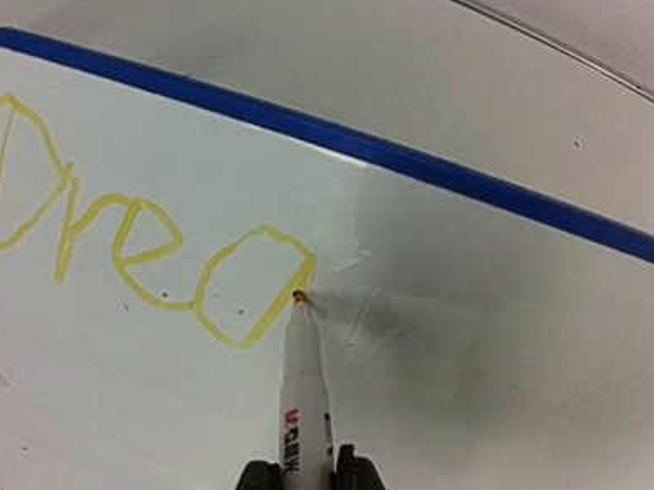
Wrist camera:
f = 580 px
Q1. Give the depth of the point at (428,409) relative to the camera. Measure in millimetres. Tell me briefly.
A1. Relative to the camera, the point at (428,409) sits at a depth of 154 millimetres.

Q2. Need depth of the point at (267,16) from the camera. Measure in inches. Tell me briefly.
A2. The camera sees the point at (267,16) at a depth of 18.0 inches.

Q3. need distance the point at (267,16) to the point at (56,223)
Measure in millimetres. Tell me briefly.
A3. The estimated distance from the point at (56,223) to the point at (267,16) is 352 millimetres.

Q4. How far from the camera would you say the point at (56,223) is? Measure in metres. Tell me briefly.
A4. Relative to the camera, the point at (56,223) sits at a depth of 0.159 metres.

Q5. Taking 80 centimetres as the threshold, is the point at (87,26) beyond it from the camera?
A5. nope

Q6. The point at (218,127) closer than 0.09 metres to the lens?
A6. nope

